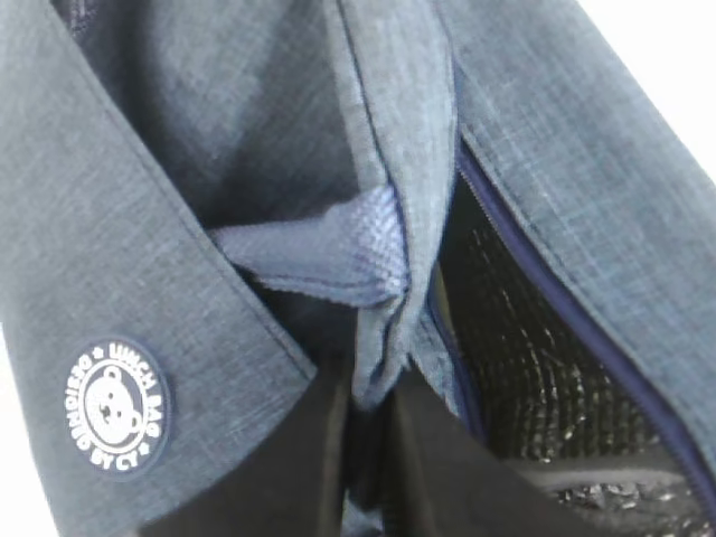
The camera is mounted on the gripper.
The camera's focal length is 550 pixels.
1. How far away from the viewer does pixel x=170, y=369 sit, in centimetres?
11.0 cm.
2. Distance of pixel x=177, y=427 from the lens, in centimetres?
10.8 cm.
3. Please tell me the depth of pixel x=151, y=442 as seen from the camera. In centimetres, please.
11.1 cm.
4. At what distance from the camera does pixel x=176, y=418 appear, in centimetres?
10.9 cm.
